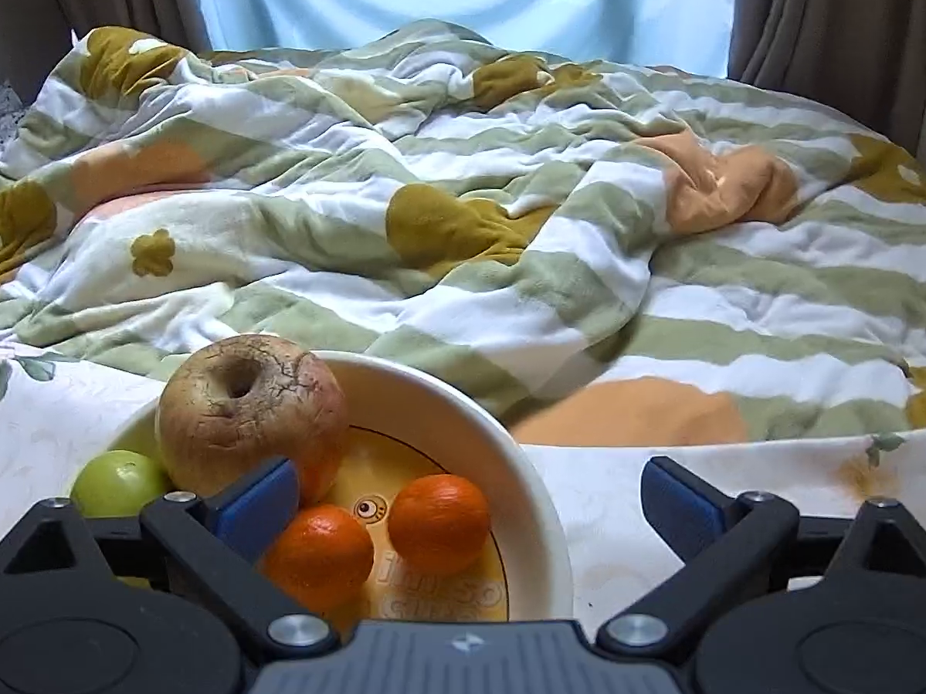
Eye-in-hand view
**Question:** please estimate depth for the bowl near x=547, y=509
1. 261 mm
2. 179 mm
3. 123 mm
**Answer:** 2. 179 mm

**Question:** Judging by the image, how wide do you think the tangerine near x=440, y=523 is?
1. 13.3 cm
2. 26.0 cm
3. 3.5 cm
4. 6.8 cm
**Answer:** 3. 3.5 cm

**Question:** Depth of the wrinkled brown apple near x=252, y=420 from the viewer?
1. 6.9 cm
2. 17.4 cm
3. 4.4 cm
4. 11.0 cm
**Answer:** 2. 17.4 cm

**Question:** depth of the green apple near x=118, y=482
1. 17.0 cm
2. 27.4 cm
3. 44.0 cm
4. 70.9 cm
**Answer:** 1. 17.0 cm

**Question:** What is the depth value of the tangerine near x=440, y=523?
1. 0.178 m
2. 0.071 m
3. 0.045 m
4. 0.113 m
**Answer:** 1. 0.178 m

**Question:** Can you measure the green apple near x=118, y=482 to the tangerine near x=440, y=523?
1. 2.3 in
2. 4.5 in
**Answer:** 2. 4.5 in

